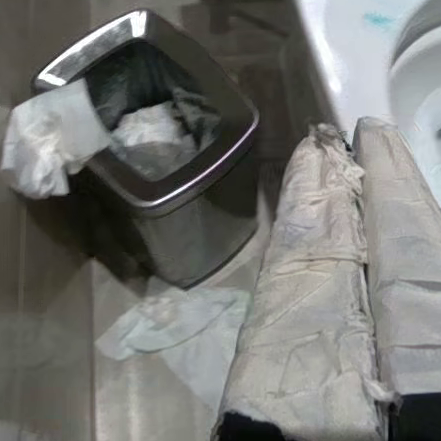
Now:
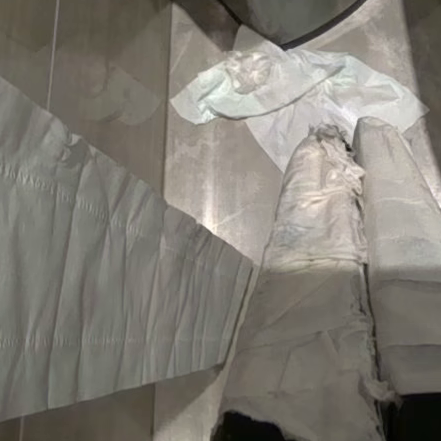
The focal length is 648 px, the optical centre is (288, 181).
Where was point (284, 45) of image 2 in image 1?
[187, 287]
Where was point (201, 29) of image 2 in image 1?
[118, 278]
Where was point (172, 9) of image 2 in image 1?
[92, 264]
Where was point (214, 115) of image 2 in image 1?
[133, 351]
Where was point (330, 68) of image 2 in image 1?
[225, 303]
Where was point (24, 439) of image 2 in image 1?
out of view
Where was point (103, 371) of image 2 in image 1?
out of view
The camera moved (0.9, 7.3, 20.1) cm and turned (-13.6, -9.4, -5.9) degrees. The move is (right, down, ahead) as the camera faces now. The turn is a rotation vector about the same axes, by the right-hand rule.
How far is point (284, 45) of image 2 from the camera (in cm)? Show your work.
In image 1: (187, 287)
Lens distortion: small
Without the rotation = (187, 287) rotated by (13.6, 9.4, 5.9) degrees = (293, 126)
Disparity in y = 126 - 45 = 81 px
Pixels from centre = 126 - 181 = -55 px
Depth = (focal length · move down - pixels from centre · move ahead) / disparity = (648 · 7.3 - (-55) · 20.1) / 81 = (4730.4 - (-1105.5)) / 81 = 5835.9 / 81 = 72.0 cm
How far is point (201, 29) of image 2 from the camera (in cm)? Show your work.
In image 1: (118, 278)
Lens distortion: small
Without the rotation = (118, 278) rotated by (13.6, 9.4, 5.9) degrees = (228, 111)
Disparity in y = 111 - 29 = 82 px
Pixels from centre = 111 - 181 = -70 px
Depth = (focal length · move down - pixels from centre · move ahead) / disparity = (648 · 7.3 - (-70) · 20.1) / 82 = (4730.4 - (-1407)) / 82 = 6137.4 / 82 = 74.8 cm
